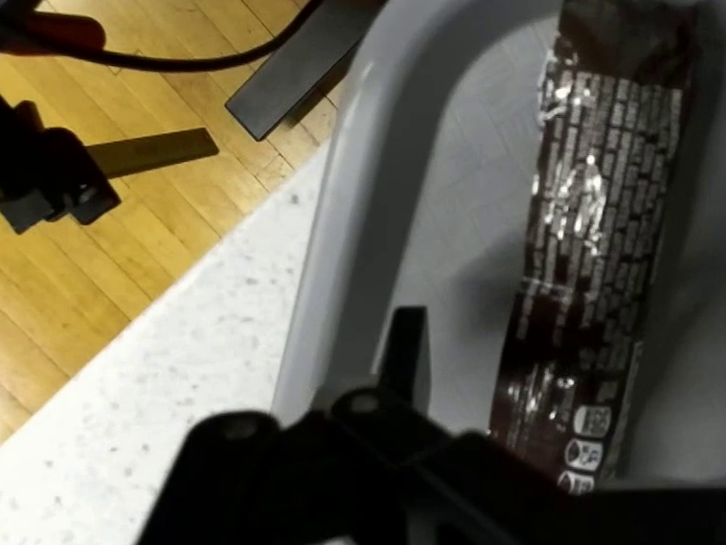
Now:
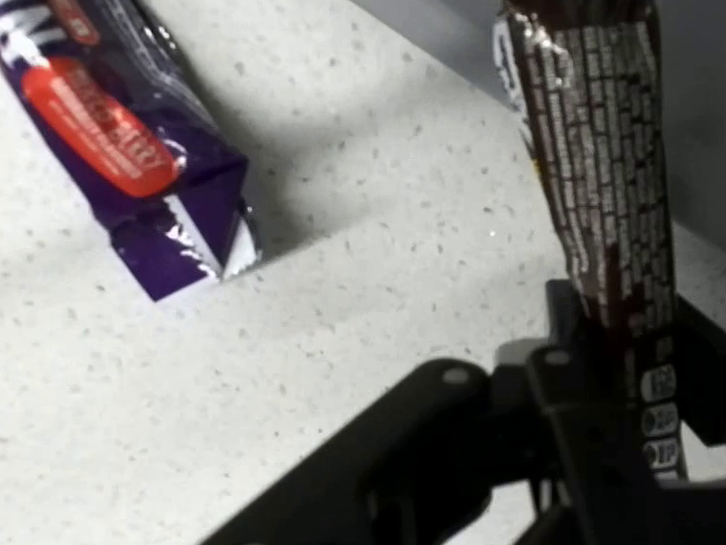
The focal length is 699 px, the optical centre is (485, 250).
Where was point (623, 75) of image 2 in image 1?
moved
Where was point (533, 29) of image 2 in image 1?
moved
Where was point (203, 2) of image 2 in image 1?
out of view
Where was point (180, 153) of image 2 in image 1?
out of view
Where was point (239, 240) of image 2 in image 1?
out of view
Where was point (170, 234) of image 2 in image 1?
out of view
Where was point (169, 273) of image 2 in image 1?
out of view
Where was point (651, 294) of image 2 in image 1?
moved
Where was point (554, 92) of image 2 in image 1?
moved
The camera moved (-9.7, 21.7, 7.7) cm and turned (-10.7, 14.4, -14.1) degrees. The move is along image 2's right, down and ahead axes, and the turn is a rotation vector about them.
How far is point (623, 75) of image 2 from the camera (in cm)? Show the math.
In image 1: it moved, so can't triangulate
Estimated depth: about 12.6 cm
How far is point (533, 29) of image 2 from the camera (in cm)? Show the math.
In image 1: it moved, so can't triangulate
Estimated depth: about 12.4 cm
